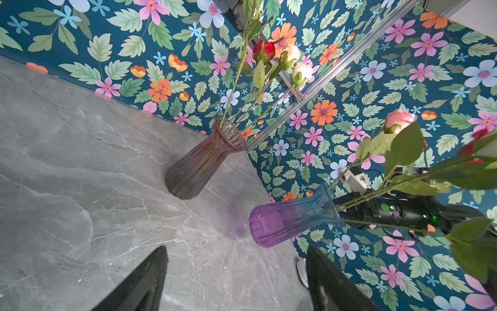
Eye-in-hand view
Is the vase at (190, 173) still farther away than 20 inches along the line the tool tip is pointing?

No.

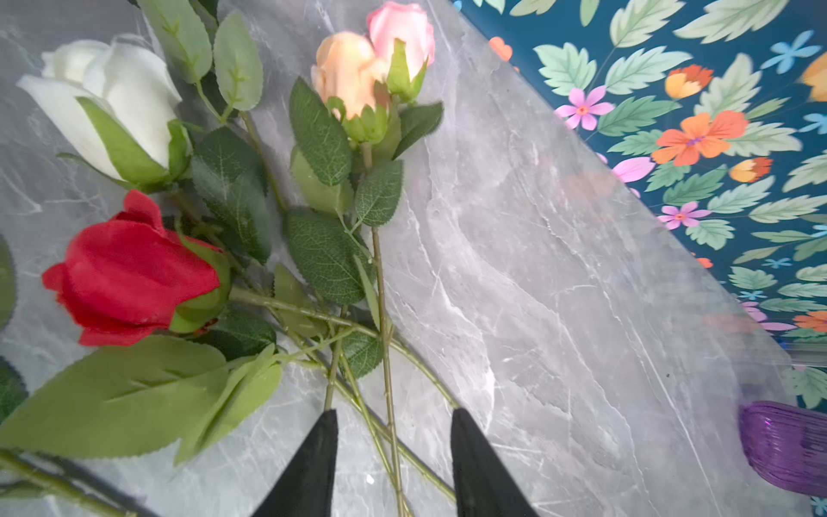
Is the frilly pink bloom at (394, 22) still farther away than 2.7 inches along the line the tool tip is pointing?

Yes.

